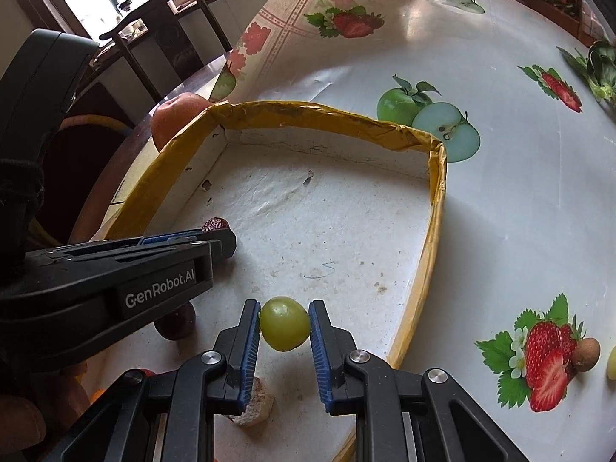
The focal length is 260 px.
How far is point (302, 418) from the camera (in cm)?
11.4
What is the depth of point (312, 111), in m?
0.164
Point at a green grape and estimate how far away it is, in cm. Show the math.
Pixel: (283, 318)
Edge pixels: (264, 304), (303, 342)
Size in the image = √((303 − 264)² + (342 − 304)²) = 54 px
Actual size ≈ 2.5 cm
Distance = focal length × actual size / size in the image = 260 × 2.5 / 54 = 12.0 cm
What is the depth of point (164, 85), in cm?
87.6
